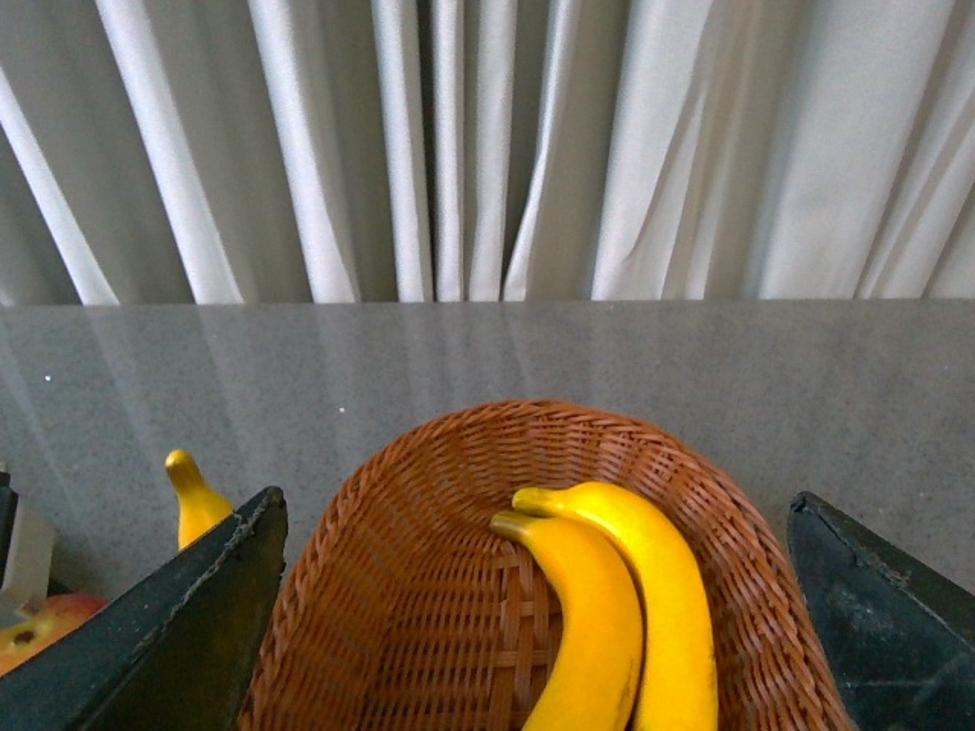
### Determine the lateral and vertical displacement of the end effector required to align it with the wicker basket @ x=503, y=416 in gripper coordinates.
right by 0.1 cm, then down by 15.4 cm

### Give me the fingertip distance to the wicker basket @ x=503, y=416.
29.7 cm

